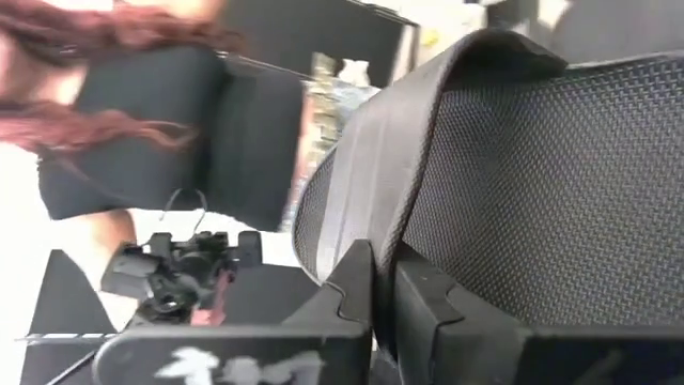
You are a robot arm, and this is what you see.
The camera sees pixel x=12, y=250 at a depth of 1312 mm.
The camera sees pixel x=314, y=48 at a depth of 2241 mm.
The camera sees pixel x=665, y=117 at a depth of 120 mm.
